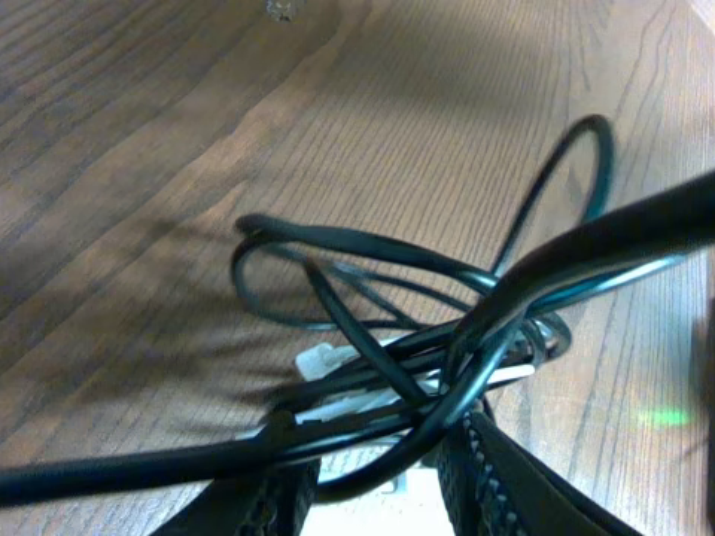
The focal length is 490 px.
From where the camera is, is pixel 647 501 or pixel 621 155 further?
pixel 621 155

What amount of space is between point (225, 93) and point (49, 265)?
0.376 ft

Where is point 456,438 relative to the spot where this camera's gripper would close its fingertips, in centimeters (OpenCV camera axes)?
(1.4, -0.3, -0.7)

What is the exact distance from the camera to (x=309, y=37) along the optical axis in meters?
0.28

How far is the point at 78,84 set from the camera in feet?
0.69

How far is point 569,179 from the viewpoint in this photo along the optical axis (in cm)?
36.3

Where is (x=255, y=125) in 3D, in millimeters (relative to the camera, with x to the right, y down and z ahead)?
(-51, -71, 244)

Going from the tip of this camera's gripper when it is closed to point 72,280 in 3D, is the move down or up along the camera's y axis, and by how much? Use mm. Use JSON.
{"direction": "up", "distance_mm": 29}

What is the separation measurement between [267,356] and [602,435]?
221 millimetres

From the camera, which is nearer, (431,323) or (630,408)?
(431,323)

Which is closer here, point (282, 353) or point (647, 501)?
point (282, 353)

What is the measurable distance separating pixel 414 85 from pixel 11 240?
0.771ft

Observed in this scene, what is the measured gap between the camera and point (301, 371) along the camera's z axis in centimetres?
21.6

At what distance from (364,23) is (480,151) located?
4.37 inches

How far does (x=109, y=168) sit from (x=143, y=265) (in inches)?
1.71

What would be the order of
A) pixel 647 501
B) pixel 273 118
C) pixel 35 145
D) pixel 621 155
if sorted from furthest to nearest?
1. pixel 621 155
2. pixel 647 501
3. pixel 273 118
4. pixel 35 145

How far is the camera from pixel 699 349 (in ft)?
1.25

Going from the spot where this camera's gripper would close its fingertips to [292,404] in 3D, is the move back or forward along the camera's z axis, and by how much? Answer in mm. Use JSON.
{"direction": "forward", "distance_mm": 112}

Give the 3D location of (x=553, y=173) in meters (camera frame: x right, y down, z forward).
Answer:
(0.147, -0.071, 0.354)

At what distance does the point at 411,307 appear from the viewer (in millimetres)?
256

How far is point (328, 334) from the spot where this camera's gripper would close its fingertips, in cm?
13.3

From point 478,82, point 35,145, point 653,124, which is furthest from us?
point 653,124

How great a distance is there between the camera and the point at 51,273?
182 mm

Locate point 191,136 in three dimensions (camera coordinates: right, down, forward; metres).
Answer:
(-0.076, -0.061, 0.226)

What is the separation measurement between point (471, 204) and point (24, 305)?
234 mm

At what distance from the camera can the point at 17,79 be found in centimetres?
19.8

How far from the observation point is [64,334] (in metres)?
0.18
